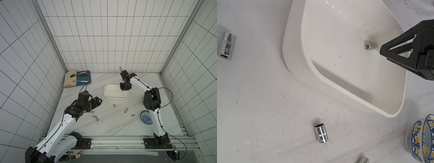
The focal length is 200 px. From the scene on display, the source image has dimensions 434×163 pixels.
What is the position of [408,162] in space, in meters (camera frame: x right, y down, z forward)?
(0.223, 0.209, 0.539)

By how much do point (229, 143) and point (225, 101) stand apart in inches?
1.81

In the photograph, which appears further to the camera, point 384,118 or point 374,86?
point 384,118

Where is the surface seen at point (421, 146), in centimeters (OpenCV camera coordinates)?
(21.6, 14.2, 45.9)

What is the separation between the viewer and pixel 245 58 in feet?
0.790

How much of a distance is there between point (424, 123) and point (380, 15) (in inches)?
10.18

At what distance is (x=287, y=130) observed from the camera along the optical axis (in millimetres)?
274

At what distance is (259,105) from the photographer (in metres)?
0.247

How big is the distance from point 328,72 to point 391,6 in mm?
286

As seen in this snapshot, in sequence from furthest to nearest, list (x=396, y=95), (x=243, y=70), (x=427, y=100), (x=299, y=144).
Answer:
(x=427, y=100) → (x=396, y=95) → (x=299, y=144) → (x=243, y=70)

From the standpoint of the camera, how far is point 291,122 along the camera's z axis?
0.280 meters

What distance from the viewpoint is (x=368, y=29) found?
0.413m

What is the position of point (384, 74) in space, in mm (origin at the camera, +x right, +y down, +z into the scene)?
(119, -10, 430)

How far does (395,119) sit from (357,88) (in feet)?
0.556

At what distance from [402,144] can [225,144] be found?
45.4 cm

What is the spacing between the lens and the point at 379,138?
44.9 centimetres

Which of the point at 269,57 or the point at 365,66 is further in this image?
the point at 365,66

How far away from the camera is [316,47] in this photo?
1.072 ft

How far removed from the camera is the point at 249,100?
239 millimetres

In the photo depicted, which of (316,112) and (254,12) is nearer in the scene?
(254,12)

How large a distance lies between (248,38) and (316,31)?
0.390 ft

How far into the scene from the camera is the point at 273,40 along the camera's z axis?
273 millimetres

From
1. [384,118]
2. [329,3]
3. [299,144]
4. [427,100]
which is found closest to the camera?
[299,144]
